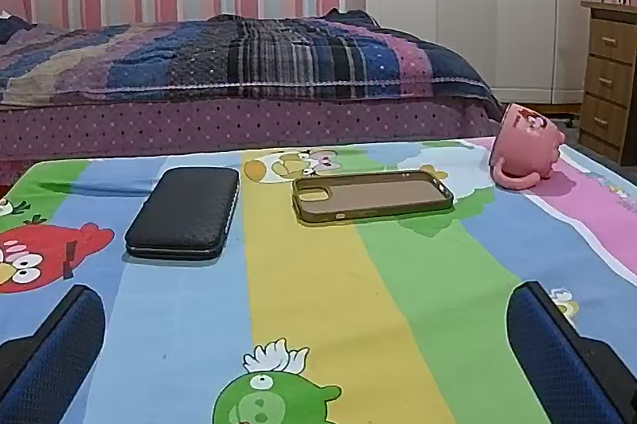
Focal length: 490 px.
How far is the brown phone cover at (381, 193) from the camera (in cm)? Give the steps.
True size ≈ 15.7 cm
Opposite edges: (293, 202), (445, 187)
Size in the image = √((445 − 293)² + (202 − 187)²) = 153 px
Depth = focal length × true size / size in the image = 490 × 15.7 / 153 = 50.3 cm
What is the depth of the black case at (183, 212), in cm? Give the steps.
True size ≈ 8.3 cm
Opposite edges: (139, 211), (232, 214)
Size in the image = √((232 − 139)² + (214 − 211)²) = 93 px
Depth = focal length × true size / size in the image = 490 × 8.3 / 93 = 43.7 cm
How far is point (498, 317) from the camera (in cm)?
29.6
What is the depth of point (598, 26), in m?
2.070
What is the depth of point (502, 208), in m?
0.451
